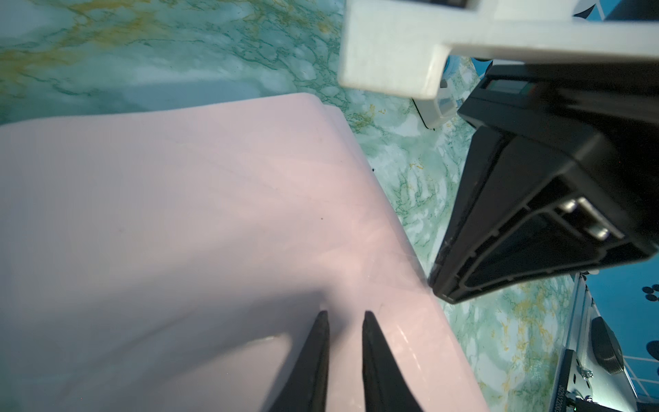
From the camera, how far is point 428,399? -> It's about 105 millimetres away.
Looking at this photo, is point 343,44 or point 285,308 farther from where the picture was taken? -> Probably point 285,308.
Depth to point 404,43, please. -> About 63 millimetres from the camera.
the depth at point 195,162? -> Estimated at 95 millimetres.
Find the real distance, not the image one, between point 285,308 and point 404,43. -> approx 94 millimetres
